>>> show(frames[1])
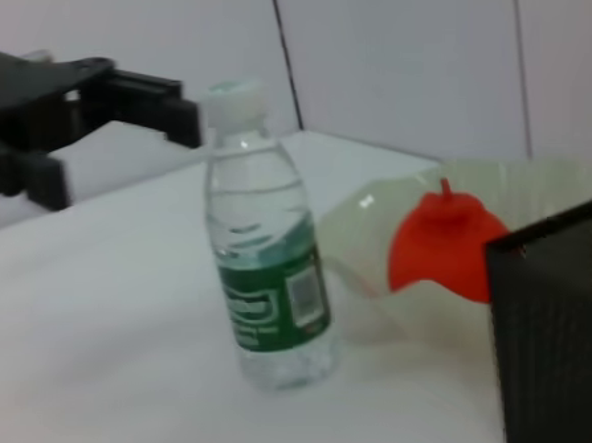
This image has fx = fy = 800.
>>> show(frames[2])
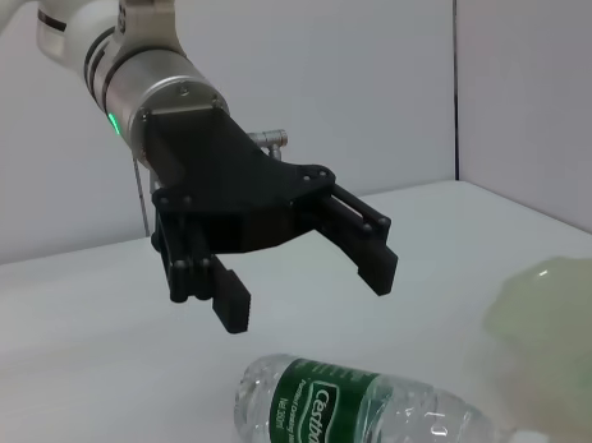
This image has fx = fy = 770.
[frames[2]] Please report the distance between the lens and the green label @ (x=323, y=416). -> approx. 16.7 inches
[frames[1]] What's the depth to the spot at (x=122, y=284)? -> approx. 26.3 inches
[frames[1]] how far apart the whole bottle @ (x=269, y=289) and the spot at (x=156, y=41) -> approx. 21.6 inches
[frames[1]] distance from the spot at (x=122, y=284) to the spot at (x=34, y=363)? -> approx. 4.4 inches
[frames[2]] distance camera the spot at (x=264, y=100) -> approx. 35.5 inches
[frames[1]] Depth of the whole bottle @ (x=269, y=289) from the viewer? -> approx. 17.3 inches
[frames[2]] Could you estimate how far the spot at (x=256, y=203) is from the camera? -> approx. 12.8 inches
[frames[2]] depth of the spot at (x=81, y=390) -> approx. 22.5 inches
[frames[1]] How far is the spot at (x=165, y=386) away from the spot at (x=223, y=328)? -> approx. 2.7 inches
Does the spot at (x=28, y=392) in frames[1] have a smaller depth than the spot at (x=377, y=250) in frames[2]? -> no
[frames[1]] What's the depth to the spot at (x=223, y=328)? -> approx. 22.1 inches
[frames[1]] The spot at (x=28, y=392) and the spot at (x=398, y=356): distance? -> approx. 9.5 inches
